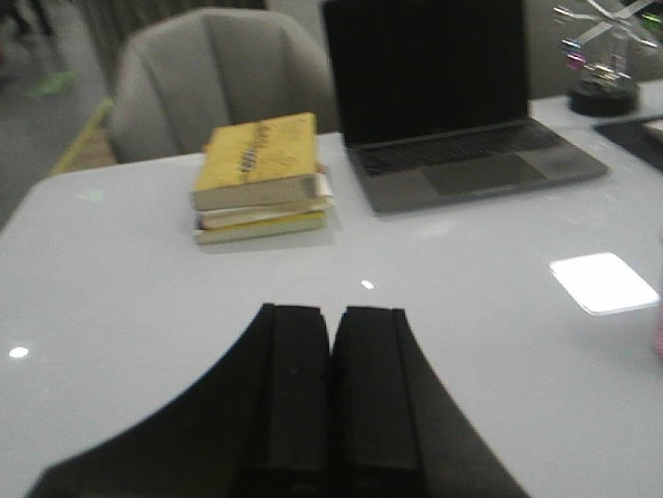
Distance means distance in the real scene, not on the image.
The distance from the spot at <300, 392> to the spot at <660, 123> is 0.82m.
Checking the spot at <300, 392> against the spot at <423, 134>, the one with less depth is the spot at <300, 392>.
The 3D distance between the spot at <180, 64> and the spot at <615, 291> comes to 0.89m.
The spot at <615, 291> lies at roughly 0.49m from the camera.
